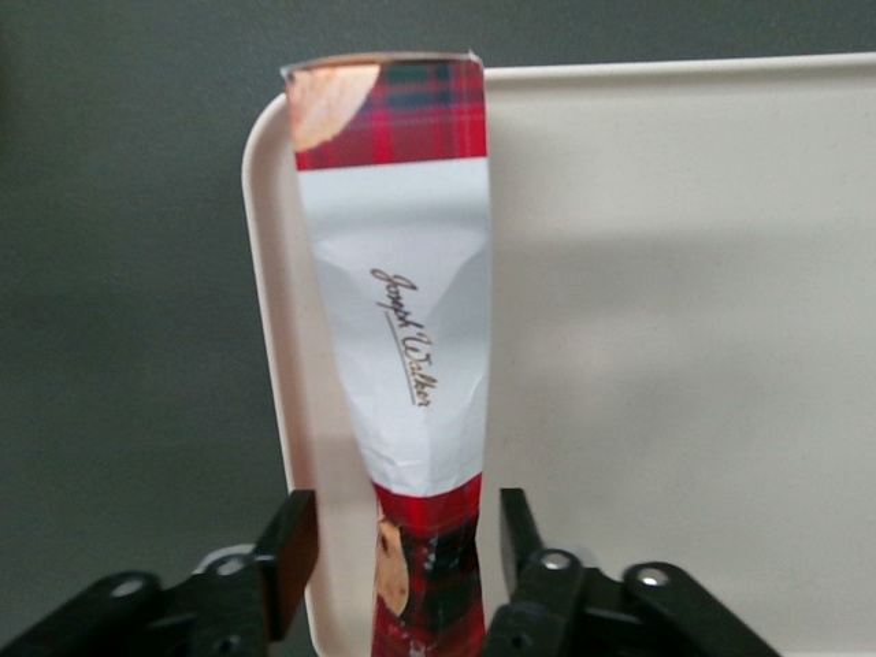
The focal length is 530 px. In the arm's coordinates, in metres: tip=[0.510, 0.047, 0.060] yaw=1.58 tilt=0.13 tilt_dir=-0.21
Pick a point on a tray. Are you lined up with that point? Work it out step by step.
Tray: pixel (682, 396)
Where the gripper would land: (402, 505)
Gap right in the picture ≈ 0.106 m
Gap up in the picture ≈ 0.012 m
Picture right, in the arm's axes = (cos(yaw), sin(yaw)) = (cos(1.58), sin(1.58)) = (-0.009, 1.000)
Picture up, in the arm's axes = (-sin(yaw), cos(yaw)) = (-1.000, -0.009)
Move = gap right · picture right + gap up · picture up = 0.106 · (-0.009, 1.000) + 0.012 · (-1.000, -0.009) = (-0.013, 0.106) m
New position = tip + move = (0.510, 0.047) + (-0.013, 0.106) = (0.497, 0.153) m
Length of the move = √((-0.013)² + 0.106²) = 0.107 m
Lined up (within 0.02 m)? 0.107 ≥ 0.02, so no
